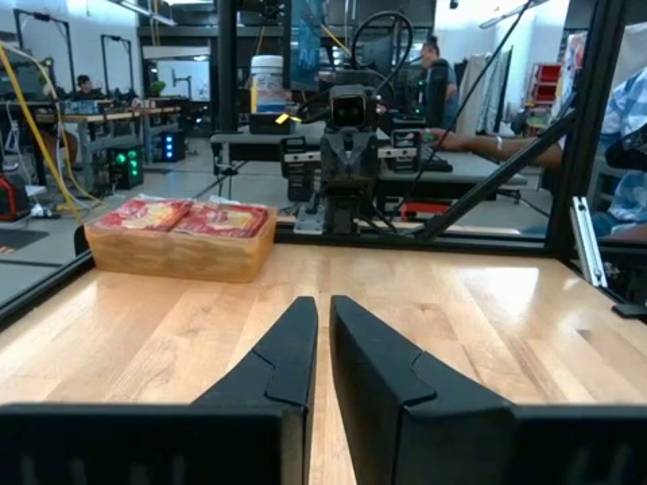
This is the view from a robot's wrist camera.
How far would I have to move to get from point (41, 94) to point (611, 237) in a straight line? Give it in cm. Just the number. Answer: 477.7
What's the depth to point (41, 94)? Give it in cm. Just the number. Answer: 399.7
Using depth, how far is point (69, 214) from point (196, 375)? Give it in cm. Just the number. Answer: 396.1
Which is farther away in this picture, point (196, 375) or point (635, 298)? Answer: point (635, 298)
